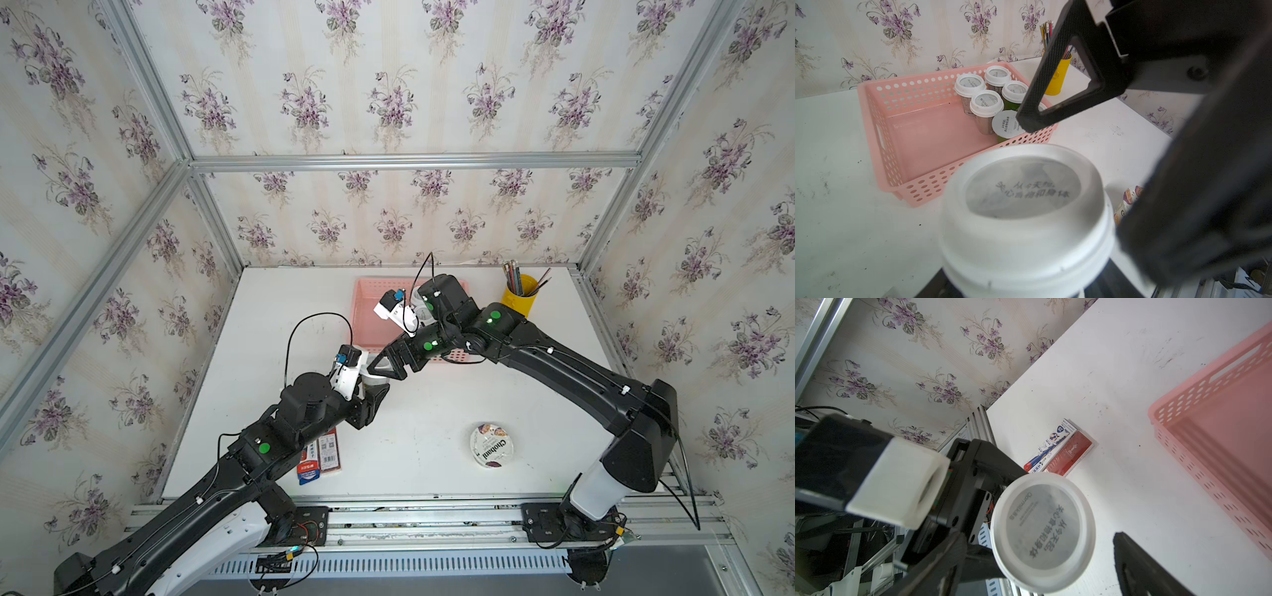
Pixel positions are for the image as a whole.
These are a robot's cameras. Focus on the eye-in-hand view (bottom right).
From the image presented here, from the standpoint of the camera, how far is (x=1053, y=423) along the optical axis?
0.436m

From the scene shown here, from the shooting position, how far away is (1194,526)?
9.71 inches

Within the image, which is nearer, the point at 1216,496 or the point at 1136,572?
the point at 1136,572

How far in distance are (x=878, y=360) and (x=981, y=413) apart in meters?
0.297

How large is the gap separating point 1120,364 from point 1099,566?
0.396 metres

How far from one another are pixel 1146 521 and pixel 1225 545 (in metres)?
0.089

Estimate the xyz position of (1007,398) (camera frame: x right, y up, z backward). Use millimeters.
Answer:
(-94, 154, -572)

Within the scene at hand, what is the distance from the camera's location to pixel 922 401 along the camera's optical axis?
55.2 cm

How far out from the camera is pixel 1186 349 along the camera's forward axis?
32.5 cm

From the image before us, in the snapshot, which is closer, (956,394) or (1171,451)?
(1171,451)

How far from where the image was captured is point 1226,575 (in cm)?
21.8

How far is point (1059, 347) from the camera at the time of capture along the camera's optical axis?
1.682 ft

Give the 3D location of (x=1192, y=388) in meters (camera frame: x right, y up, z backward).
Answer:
(0.232, 0.079, -0.245)

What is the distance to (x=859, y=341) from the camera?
395 millimetres

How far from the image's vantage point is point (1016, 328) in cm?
51.3

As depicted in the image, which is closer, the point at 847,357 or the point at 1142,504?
the point at 1142,504

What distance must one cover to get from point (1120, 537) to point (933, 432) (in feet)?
2.346

